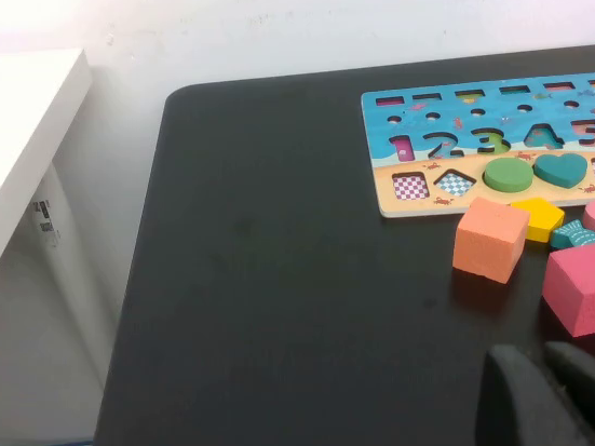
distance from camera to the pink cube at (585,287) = 36.3 centimeters
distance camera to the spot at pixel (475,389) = 35.5 centimeters
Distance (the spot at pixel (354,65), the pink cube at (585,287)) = 38.5 centimeters
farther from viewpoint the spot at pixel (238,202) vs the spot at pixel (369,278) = The spot at pixel (238,202)
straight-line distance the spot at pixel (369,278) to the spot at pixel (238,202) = 12.8 centimeters
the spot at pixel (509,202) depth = 47.8 centimeters
